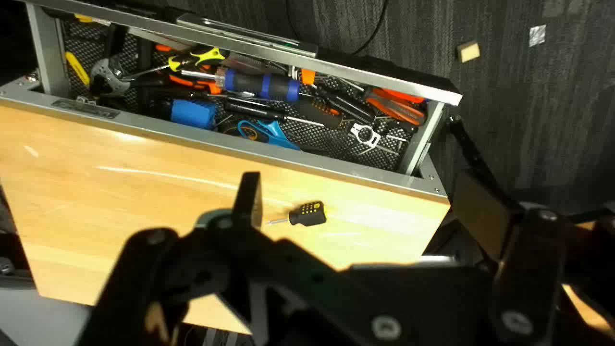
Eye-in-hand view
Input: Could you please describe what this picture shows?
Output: The picture looks down on an open drawer full of hand tools beside a light wooden surface with a small screwdriver on it, with dark gripper parts in the foreground and a dark carpeted floor beyond.
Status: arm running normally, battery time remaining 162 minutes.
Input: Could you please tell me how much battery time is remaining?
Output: There are 162 minutes of battery time remaining.
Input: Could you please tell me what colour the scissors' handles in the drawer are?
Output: They are blue.
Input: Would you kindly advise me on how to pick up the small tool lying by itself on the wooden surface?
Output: Please grip it by its thick handle rather than by its thin metal shaft.
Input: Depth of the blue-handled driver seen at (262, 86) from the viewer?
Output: Around 60.1 centimetres.
